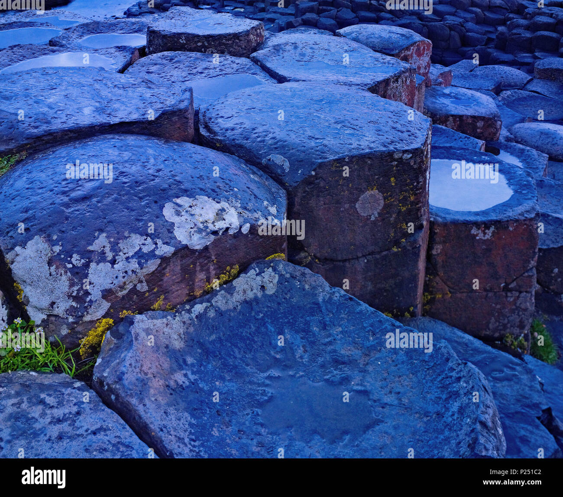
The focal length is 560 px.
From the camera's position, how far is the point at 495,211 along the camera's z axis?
2.62m

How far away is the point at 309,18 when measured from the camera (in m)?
9.14

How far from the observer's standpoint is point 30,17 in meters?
4.40

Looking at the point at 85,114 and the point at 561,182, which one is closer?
the point at 85,114

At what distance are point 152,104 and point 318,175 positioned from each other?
0.78m

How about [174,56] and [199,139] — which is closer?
[199,139]

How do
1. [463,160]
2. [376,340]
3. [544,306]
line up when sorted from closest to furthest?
[376,340], [463,160], [544,306]

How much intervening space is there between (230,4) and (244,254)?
29.6 feet

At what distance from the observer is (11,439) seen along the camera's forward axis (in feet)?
4.21

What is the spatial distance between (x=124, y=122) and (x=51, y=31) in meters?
2.41

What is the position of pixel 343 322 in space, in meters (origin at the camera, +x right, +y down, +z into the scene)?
(0.20, 0.24, 1.77)

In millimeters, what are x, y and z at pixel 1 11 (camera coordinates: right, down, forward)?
(-2423, -2055, 4828)

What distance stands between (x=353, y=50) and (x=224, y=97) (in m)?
1.43

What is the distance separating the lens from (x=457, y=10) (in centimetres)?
1087

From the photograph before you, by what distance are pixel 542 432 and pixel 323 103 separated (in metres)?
1.61

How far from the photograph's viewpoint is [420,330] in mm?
2498

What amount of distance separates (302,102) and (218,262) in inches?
42.0

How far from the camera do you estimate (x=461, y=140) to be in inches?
160

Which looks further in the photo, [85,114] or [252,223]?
[85,114]

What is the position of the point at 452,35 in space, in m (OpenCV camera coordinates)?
(3.12, -3.88, 10.19)

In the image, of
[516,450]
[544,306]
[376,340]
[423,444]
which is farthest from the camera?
[544,306]

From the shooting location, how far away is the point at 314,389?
157 cm

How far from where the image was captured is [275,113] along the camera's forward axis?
235 centimetres
